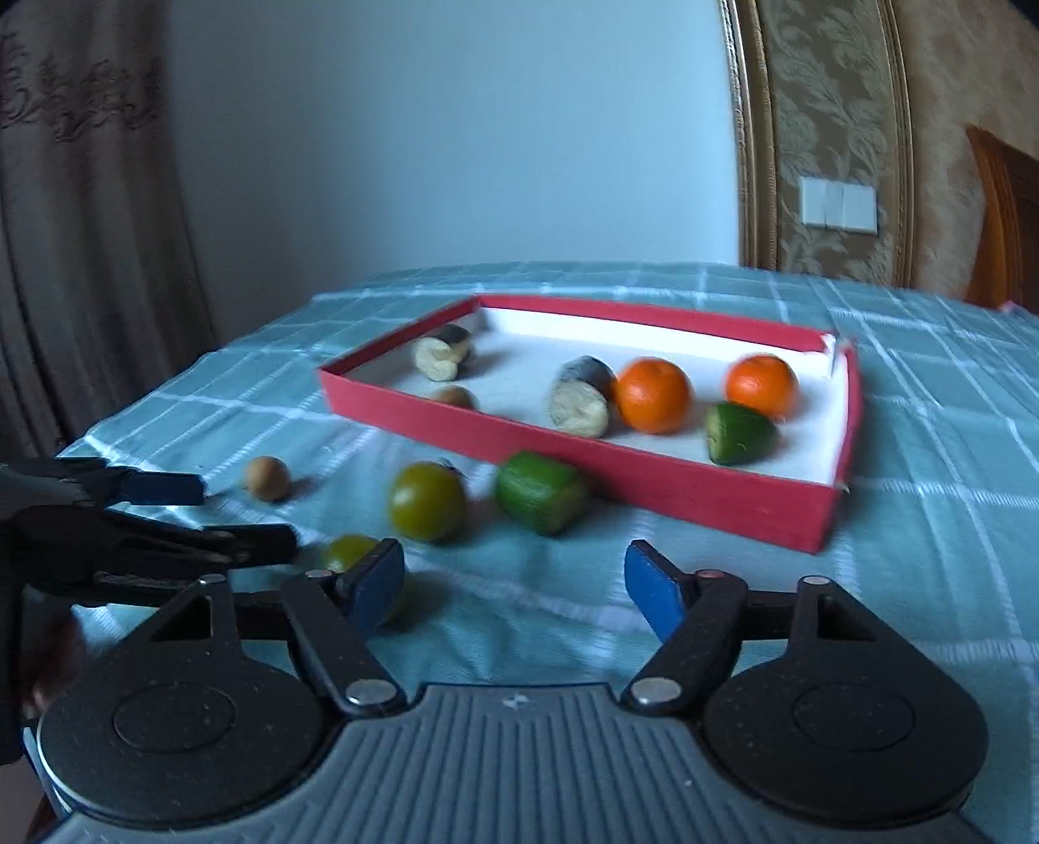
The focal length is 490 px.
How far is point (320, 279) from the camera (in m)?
0.993
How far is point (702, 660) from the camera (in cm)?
6.2
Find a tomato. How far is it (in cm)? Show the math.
Pixel: (426, 499)
Opposite edges: (427, 461), (427, 542)
Apparent span = 542 − 461 = 81 px
Physical span ≈ 3.5 cm
Depth = focal length × physical span / apparent span = 490 × 3.5 / 81 = 21.2 cm
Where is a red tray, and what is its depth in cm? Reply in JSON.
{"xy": [492, 433], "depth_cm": 23.8}
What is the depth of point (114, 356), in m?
0.795
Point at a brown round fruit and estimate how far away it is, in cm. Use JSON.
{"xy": [266, 478], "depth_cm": 24.1}
